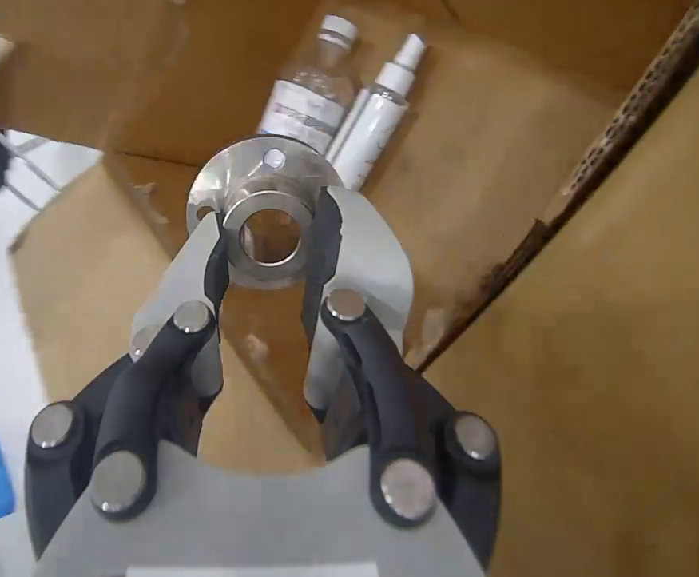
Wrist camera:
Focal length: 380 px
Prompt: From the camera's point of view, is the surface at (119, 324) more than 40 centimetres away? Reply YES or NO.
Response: NO.

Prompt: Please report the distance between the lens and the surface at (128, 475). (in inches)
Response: 2.2 inches.

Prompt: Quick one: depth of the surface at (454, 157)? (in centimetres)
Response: 29.4 centimetres.

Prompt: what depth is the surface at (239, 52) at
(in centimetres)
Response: 31.0 centimetres.

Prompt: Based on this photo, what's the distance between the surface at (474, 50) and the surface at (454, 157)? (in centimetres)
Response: 8.0 centimetres.

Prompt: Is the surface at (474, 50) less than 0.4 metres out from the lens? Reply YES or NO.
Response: YES.

